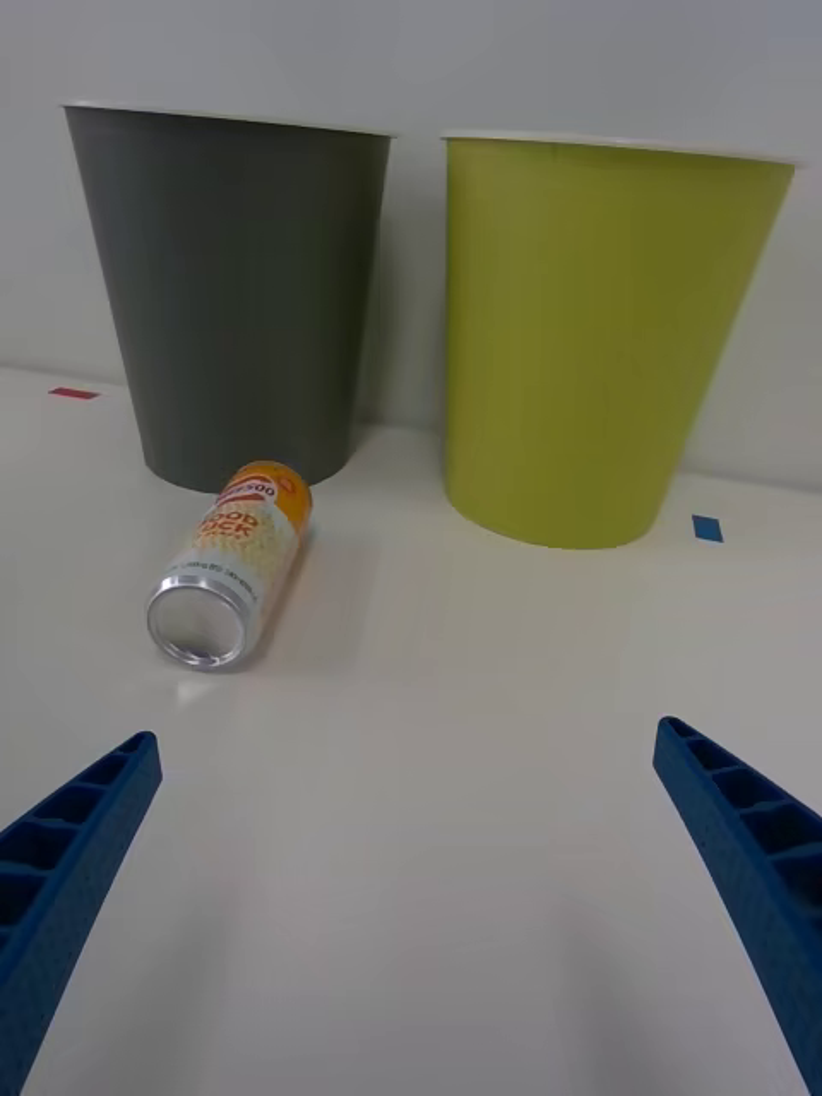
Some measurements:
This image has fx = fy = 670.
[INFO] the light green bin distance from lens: 14.1 inches.
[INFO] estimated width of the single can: 2.0 inches.
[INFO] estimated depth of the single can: 12.1 inches.
